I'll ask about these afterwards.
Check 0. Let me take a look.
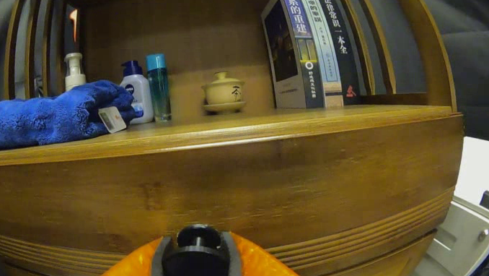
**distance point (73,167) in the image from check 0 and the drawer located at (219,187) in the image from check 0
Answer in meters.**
About 0.107 m, straight-line.

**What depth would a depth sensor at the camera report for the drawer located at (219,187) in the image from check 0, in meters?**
0.154 m.

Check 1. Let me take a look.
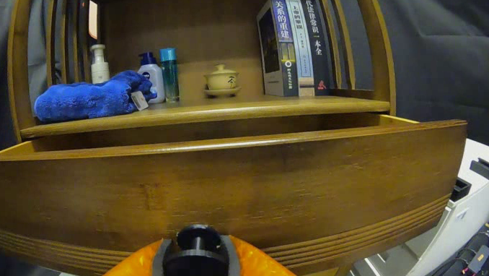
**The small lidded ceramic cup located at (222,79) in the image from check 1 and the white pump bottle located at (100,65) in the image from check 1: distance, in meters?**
~0.301 m

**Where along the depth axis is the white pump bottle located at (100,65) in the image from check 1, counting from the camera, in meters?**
The depth is 0.465 m.

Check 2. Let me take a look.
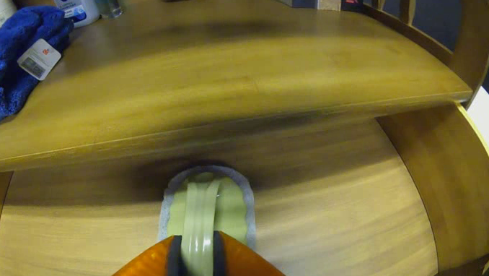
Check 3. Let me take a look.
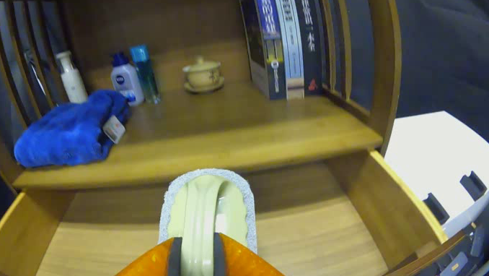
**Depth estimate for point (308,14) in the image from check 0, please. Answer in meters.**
Somewhere near 0.327 m.

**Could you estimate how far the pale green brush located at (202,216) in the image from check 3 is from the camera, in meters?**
About 0.140 m.

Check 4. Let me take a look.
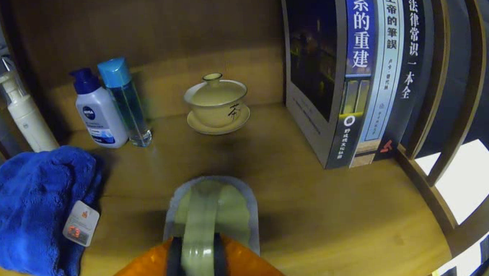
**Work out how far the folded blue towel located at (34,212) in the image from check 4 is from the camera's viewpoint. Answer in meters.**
About 0.135 m from the camera.

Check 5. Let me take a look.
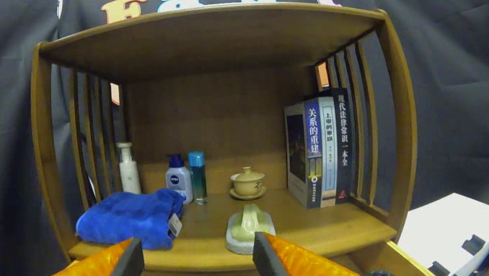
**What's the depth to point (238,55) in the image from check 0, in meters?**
The camera is 0.505 m from point (238,55) in the image from check 0.

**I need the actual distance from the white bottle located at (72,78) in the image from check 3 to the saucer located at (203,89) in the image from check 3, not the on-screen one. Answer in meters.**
About 0.299 m, straight-line.

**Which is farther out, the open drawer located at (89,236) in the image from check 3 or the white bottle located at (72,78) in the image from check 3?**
the white bottle

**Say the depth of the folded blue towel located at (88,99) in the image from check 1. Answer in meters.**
Depth: 0.275 m.

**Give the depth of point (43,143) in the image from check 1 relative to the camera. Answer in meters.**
Somewhere near 0.253 m.

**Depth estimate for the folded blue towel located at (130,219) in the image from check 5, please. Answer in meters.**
Its depth is about 0.325 m.

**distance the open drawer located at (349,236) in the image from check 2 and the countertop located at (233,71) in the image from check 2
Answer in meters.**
It's about 0.181 m.

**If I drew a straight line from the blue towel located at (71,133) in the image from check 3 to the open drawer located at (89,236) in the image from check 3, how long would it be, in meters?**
Approximately 0.192 m.

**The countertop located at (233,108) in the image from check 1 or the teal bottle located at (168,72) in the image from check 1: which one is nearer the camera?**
The countertop is closest.

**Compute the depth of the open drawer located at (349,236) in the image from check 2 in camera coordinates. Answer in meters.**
Close to 0.178 m.

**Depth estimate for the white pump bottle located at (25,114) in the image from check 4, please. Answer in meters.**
I'd say 0.234 m.

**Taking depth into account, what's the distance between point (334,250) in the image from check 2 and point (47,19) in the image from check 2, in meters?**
My estimate is 0.378 m.

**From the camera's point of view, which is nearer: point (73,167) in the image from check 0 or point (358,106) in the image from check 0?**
The nearer one is point (73,167) in the image from check 0.

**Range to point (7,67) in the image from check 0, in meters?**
I'd say 0.195 m.

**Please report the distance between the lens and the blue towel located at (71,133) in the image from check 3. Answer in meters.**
Around 0.259 m.

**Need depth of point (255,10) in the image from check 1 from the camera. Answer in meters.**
I'd say 0.577 m.

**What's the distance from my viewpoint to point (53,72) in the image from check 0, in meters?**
Close to 0.322 m.

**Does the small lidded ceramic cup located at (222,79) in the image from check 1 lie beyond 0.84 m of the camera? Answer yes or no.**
no

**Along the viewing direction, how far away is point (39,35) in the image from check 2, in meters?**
Close to 0.143 m.

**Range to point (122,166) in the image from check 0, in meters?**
Maybe 0.143 m.

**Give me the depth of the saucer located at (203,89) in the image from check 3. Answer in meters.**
That's 0.491 m.

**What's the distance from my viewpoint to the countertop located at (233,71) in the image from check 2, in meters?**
The camera is 0.138 m from the countertop located at (233,71) in the image from check 2.

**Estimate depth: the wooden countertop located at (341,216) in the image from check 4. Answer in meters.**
Looks like 0.209 m.

